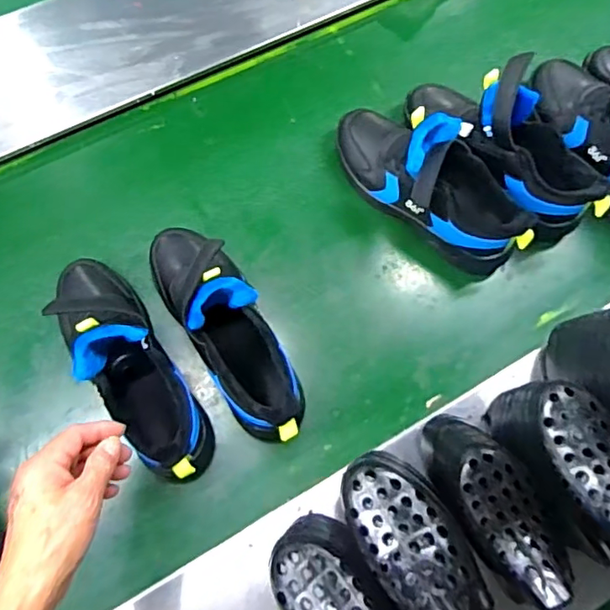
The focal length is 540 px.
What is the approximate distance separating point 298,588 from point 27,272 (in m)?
0.49

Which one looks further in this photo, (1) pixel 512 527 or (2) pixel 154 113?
(2) pixel 154 113

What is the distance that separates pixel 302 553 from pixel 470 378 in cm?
32.3

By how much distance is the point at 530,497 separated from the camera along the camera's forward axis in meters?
0.53

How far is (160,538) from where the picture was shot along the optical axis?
2.103 feet

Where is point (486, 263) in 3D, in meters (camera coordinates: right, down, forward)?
(0.238, -0.059, 0.752)

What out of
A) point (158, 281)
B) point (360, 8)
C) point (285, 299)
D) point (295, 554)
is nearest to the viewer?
point (295, 554)

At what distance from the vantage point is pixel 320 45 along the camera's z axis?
2.703 ft

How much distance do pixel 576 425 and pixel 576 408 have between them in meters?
0.01

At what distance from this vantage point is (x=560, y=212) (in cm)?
72.4

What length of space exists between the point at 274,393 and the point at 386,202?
0.30 metres

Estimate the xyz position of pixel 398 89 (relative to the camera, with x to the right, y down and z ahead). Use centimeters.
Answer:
(14.4, -33.6, 82.6)

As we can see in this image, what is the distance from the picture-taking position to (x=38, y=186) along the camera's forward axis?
0.70 meters

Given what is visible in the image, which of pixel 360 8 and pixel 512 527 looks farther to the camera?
pixel 360 8

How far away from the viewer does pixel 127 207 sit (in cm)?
72.4

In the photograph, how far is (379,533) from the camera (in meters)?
0.49

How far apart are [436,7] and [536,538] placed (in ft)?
2.62

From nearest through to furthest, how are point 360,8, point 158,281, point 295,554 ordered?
point 295,554, point 158,281, point 360,8

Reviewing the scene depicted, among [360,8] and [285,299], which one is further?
[360,8]

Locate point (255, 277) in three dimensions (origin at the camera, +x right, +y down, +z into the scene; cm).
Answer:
(-6.8, -3.9, 72.9)

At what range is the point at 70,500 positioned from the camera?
409 millimetres

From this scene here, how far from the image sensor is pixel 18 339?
66.8 cm

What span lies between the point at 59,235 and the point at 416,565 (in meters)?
0.56
